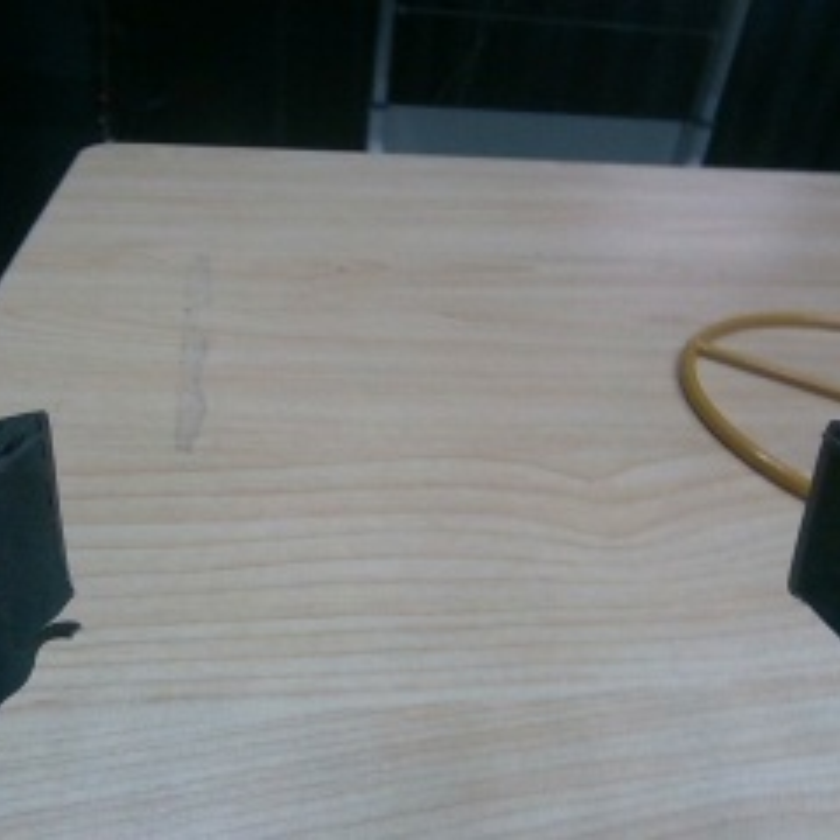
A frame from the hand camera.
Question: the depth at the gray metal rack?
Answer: 170.9 cm.

